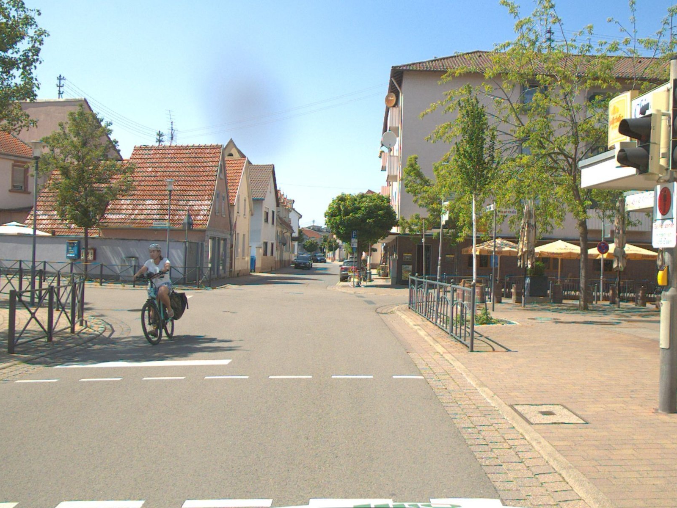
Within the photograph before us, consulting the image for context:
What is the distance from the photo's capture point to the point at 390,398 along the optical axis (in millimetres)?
7159

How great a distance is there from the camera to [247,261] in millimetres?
50651

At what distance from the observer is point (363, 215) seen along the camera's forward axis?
37205mm

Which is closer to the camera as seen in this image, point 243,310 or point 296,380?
point 296,380

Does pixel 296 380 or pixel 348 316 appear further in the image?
pixel 348 316

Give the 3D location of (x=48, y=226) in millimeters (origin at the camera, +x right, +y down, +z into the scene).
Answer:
(-17157, -1556, 41300)

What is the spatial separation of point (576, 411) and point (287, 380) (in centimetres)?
332

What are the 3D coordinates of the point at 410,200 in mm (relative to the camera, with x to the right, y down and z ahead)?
(4245, -3053, 40340)

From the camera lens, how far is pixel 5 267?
36264 mm

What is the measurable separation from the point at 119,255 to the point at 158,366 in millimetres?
26420

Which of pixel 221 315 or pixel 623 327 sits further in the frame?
pixel 221 315

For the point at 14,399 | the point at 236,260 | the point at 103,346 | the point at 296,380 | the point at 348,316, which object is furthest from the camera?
the point at 236,260

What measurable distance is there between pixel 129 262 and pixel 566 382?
95.4 feet

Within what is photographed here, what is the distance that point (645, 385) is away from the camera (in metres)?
7.49

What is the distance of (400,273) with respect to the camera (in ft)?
132

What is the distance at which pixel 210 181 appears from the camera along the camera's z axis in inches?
1558

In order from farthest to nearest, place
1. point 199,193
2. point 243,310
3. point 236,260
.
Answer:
point 236,260 > point 199,193 > point 243,310

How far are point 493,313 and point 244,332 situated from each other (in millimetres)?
7114

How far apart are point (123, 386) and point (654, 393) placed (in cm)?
589

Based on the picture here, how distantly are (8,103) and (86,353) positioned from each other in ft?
13.9

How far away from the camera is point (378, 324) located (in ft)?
51.0

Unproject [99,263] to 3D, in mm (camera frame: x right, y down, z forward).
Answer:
(-11934, 433, 34761)

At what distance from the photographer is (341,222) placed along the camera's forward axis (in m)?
38.0
